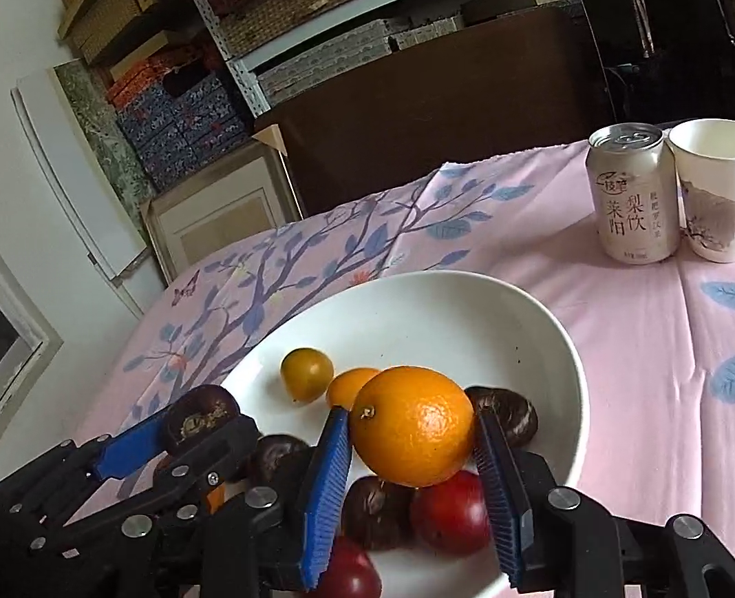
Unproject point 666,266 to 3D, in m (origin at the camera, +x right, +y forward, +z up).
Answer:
(0.205, 0.240, 0.024)

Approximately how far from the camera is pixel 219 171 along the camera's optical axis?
1.198 m

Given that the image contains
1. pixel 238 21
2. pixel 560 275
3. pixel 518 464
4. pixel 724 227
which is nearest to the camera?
pixel 518 464

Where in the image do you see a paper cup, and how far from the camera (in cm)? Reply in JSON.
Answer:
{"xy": [722, 187], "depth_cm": 17.9}

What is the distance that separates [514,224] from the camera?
35.8 cm

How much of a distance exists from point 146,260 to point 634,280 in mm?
1576

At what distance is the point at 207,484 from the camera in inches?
5.40

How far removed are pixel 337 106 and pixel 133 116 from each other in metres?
0.846

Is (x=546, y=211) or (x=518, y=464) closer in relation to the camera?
(x=518, y=464)

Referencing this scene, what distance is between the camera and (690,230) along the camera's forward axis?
0.228 metres

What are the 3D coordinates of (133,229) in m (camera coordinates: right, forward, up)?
(-0.876, 1.397, 0.261)

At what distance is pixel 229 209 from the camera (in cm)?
124.0

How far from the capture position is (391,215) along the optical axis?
462 mm

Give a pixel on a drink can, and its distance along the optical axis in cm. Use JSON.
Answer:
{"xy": [632, 193], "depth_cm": 22.4}

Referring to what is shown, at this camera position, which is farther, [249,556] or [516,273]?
[516,273]

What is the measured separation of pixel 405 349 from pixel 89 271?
1365 millimetres

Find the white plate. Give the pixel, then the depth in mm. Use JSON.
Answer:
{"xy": [543, 338], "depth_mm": 218}

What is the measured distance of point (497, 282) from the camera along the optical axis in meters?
0.259

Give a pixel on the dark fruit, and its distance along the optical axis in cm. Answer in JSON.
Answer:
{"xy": [202, 408], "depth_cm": 17.9}

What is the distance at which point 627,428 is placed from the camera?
175mm

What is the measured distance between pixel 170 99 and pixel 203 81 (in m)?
0.171
